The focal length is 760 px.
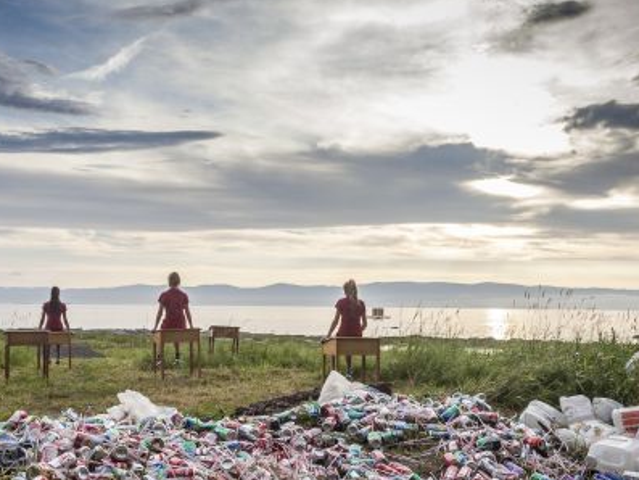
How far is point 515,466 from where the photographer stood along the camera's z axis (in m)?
6.00

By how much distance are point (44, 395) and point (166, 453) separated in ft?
18.6

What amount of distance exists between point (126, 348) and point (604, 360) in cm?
1423

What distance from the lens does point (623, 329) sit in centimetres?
1103

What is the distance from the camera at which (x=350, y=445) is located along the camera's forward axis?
21.4 feet

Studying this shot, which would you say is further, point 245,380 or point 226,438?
point 245,380

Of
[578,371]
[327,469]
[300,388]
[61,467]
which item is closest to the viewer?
[61,467]

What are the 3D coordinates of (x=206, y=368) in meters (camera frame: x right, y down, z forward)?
(-2.15, 2.44, 14.31)

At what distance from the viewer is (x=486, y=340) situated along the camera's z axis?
2589 cm

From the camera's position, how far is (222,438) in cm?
651

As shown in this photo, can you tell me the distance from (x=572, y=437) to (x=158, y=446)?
12.2ft

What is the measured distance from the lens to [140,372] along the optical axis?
1349 cm

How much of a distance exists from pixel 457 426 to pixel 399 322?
7.34m

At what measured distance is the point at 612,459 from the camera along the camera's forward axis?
6.22 m

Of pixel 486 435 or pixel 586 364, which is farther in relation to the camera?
pixel 586 364

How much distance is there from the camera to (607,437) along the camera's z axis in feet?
21.9

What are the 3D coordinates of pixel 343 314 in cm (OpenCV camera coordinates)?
(40, 126, 1265)

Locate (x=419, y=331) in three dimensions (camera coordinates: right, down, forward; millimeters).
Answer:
(1796, 1651, 13746)

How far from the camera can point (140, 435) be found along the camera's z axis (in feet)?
20.1

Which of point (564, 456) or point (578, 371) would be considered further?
point (578, 371)

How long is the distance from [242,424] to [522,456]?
249 centimetres

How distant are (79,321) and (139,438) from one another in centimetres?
6679

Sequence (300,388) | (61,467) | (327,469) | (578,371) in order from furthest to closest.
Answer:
(300,388) > (578,371) > (327,469) > (61,467)
